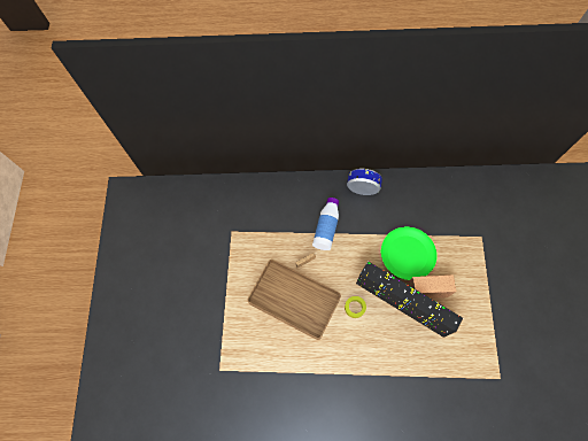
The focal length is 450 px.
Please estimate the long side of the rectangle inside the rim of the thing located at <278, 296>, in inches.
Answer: 7.4
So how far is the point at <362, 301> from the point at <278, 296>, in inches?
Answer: 7.8
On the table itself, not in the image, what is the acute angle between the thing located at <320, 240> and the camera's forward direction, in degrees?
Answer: 18
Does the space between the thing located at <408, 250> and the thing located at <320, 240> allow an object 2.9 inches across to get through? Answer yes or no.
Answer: yes
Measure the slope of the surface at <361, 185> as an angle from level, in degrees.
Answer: 88
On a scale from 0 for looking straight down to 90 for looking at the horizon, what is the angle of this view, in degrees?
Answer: 22
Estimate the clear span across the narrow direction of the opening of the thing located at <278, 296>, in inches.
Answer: 4.5
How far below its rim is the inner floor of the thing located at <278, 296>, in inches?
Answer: 0.9
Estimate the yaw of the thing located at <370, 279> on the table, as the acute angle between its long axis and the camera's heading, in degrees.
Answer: 54
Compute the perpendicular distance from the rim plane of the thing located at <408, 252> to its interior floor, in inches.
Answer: 0.5
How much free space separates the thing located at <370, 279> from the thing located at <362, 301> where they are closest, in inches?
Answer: 1.1
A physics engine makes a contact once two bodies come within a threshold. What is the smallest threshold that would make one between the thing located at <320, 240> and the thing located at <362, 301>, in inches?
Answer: 4.9
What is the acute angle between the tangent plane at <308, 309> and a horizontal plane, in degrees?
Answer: 0
